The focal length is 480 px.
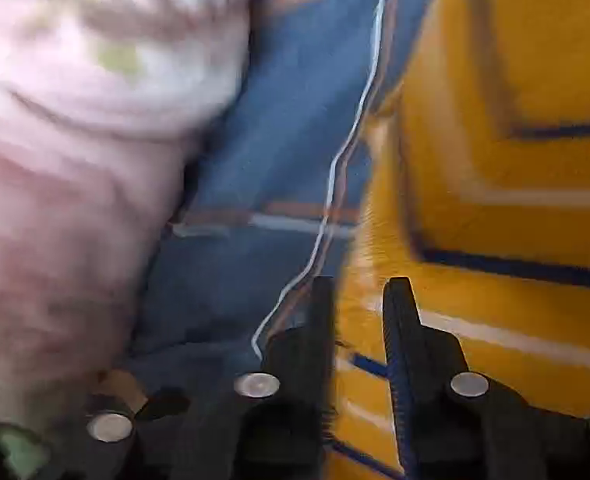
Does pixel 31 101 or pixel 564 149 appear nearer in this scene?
pixel 564 149

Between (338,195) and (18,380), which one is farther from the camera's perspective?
(18,380)

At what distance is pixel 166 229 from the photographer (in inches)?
14.75

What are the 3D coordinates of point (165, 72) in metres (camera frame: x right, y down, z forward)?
(-0.094, -0.114, 0.315)

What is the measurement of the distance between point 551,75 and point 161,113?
0.27 m

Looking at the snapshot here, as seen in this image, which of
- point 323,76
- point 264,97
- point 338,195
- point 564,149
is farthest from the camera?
point 264,97

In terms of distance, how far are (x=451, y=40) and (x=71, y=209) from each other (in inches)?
10.93

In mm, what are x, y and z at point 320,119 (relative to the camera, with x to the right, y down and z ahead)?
(15, -71, 280)

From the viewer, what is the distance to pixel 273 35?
0.35 m

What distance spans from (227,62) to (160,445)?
1.044 feet

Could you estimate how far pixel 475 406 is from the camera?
0.07 metres

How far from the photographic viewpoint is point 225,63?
34.3 cm

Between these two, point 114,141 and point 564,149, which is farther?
point 114,141

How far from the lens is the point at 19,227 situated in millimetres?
309

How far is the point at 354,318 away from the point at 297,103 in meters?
0.16

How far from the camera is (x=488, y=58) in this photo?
0.623ft

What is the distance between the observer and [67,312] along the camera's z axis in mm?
343

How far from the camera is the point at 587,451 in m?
0.07

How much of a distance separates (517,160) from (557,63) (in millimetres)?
46

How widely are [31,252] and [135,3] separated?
196 mm

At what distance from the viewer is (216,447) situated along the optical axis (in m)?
0.07

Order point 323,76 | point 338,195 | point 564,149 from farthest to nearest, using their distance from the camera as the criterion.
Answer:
1. point 323,76
2. point 338,195
3. point 564,149

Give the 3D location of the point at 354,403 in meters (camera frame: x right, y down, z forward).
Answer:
(0.022, 0.066, 0.185)
